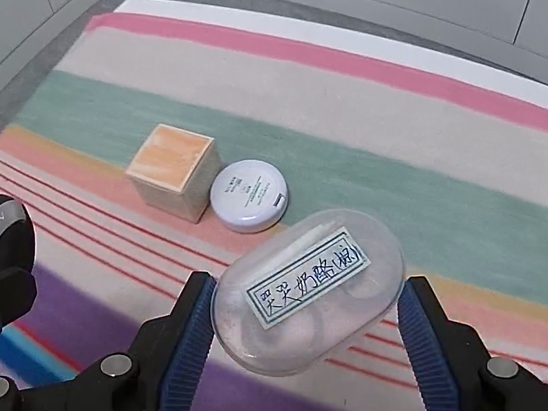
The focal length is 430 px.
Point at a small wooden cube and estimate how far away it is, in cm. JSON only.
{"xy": [173, 170], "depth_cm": 28.7}
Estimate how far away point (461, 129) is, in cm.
35.8
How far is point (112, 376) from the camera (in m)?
0.069
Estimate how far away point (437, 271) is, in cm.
28.7
